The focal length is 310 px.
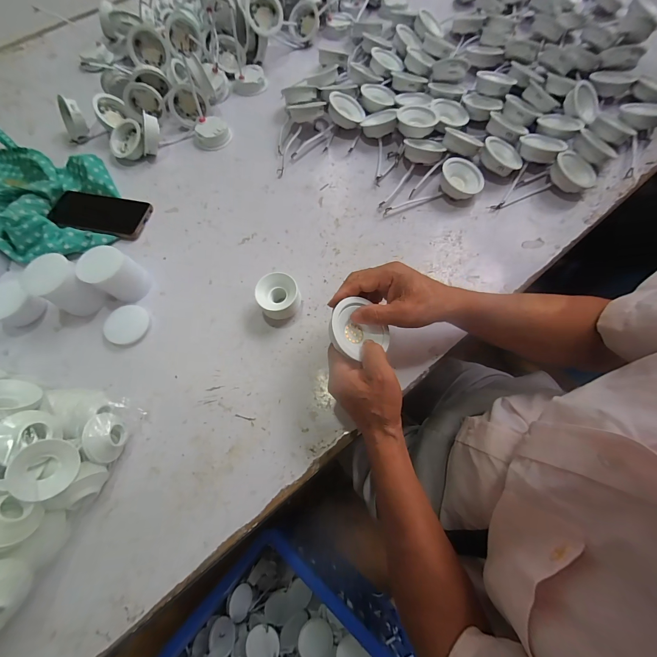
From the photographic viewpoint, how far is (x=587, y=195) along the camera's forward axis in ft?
1.643

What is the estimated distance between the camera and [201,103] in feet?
1.932

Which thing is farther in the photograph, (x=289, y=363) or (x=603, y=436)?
(x=289, y=363)

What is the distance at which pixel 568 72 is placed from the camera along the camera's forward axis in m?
0.587

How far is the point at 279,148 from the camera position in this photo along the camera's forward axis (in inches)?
22.50

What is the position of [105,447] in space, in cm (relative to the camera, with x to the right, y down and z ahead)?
(-25.6, 13.7, 35.7)

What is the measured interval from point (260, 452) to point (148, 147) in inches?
22.45

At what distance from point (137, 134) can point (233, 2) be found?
12.51 inches

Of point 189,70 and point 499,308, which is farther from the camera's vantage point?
point 189,70

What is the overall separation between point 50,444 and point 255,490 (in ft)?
0.725

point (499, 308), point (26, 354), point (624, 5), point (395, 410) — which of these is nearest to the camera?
point (395, 410)

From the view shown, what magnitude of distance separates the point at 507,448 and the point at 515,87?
623mm

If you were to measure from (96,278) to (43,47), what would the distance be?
787 mm

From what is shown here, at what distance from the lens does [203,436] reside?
391 millimetres

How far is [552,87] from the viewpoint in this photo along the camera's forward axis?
22.12 inches

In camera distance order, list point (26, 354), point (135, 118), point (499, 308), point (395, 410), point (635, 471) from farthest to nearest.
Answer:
point (135, 118)
point (26, 354)
point (499, 308)
point (395, 410)
point (635, 471)

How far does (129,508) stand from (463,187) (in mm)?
652

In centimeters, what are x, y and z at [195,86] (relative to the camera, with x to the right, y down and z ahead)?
(-24.5, -44.5, 57.0)

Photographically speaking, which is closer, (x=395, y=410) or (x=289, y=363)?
(x=395, y=410)

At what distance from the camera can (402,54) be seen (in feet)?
2.062

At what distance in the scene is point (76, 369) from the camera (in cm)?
44.2

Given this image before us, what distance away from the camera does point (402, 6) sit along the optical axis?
0.720m

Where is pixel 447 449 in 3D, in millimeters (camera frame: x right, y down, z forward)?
(165, 168, 431)
